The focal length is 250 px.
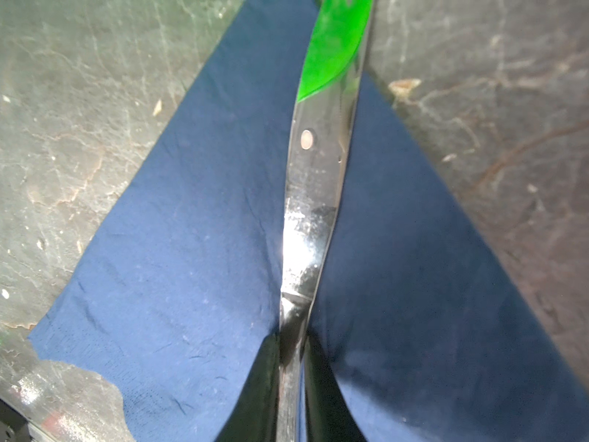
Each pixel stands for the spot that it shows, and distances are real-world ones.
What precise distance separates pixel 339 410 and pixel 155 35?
0.367 ft

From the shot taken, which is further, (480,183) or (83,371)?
(83,371)

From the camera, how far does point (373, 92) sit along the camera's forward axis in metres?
0.062

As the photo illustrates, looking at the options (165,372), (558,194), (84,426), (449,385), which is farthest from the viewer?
(84,426)

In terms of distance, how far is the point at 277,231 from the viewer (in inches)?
3.24

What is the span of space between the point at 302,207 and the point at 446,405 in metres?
0.078

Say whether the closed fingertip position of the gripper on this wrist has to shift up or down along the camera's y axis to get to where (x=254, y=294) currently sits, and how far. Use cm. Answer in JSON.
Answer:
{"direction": "up", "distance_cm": 2.1}

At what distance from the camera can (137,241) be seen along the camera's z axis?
10.6cm

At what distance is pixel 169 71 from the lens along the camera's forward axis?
7.7 centimetres

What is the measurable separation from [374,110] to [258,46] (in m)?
0.035

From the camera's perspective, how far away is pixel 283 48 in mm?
63

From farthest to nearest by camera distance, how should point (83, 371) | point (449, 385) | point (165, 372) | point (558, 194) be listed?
point (83, 371) → point (165, 372) → point (449, 385) → point (558, 194)

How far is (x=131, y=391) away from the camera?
14.7 cm

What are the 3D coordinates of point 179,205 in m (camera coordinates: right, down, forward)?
(-0.044, -0.006, 0.093)

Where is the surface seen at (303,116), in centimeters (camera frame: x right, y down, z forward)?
(0.2, -2.6, 6.6)

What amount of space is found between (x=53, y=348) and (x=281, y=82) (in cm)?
21.7

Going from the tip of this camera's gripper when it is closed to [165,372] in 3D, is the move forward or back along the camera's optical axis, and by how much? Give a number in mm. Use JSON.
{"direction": "forward", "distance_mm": 33}

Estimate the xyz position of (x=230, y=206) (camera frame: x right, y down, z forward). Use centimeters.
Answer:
(-2.2, -0.5, 8.6)

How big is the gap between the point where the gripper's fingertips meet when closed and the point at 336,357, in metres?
0.018

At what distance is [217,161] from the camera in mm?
82

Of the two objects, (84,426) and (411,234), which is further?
(84,426)

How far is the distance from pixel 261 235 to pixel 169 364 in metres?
0.089

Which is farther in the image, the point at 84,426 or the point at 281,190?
the point at 84,426

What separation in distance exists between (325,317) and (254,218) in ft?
0.131

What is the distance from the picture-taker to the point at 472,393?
0.264 ft

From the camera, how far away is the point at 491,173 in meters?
0.062

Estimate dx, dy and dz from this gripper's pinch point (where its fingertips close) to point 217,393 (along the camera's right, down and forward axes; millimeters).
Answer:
(-36, 31, 26)
